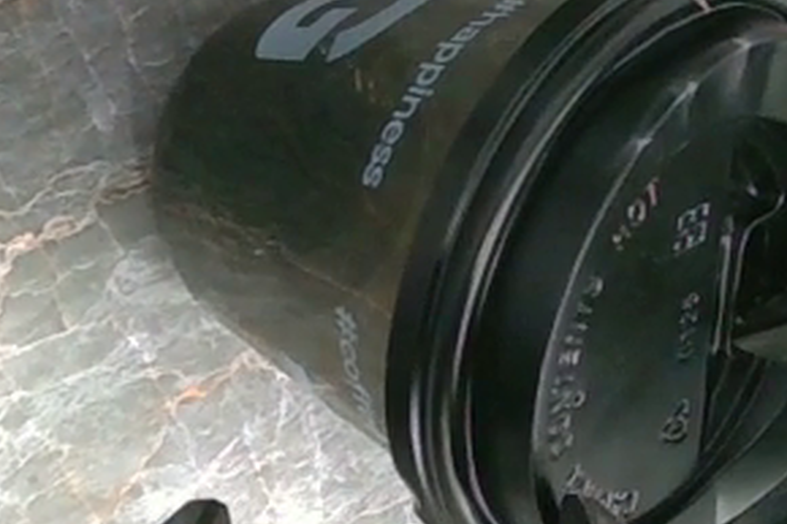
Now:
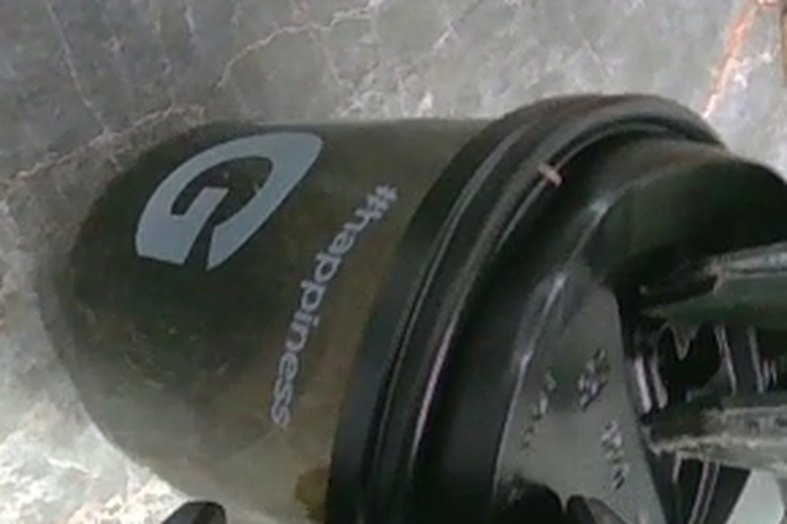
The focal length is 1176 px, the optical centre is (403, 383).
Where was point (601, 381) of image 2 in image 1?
moved
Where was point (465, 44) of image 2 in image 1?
hidden
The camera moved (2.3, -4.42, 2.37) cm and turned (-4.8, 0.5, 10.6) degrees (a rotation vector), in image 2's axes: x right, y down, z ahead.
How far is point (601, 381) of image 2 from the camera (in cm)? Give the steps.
Match in image 1: it moved, so can't triangulate
Depth ≈ 14.2 cm
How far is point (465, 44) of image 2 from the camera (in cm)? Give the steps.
Match in image 1: hidden, so can't triangulate
Depth ≈ 25.9 cm
